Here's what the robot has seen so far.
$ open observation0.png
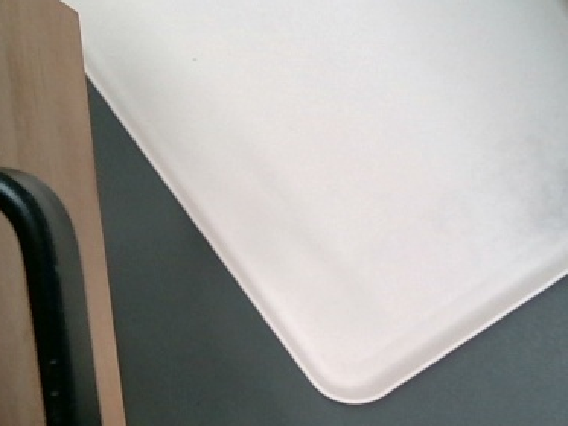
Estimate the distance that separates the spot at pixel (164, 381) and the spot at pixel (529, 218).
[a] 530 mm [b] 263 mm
b
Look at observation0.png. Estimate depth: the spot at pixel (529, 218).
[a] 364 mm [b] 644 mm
a
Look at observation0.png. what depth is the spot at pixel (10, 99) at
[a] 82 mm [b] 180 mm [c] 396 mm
b
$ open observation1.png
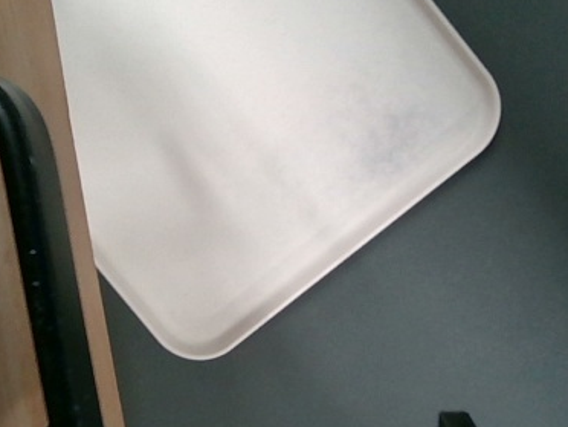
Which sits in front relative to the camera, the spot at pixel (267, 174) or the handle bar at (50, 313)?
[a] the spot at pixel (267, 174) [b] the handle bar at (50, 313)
b
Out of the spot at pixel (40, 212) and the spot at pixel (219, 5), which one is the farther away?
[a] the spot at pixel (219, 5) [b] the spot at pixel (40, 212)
a
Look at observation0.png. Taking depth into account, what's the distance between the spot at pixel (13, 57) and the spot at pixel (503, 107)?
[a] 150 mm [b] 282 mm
b
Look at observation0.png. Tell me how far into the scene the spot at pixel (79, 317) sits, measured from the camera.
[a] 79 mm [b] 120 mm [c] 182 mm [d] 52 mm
b
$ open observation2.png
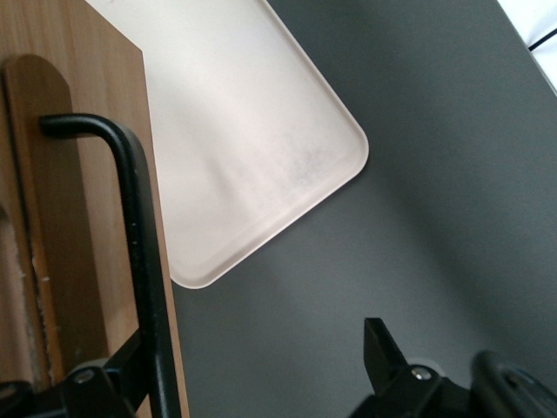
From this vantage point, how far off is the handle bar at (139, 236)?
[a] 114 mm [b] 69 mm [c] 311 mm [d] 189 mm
a
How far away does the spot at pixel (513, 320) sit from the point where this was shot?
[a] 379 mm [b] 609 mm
a
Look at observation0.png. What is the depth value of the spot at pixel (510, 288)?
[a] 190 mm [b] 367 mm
b
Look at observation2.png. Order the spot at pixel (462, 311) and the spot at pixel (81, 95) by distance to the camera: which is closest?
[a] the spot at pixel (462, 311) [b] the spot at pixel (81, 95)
b
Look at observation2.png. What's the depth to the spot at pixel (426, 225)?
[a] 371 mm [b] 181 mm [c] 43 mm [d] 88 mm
a
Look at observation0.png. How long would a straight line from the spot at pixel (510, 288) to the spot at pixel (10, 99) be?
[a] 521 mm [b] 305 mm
b
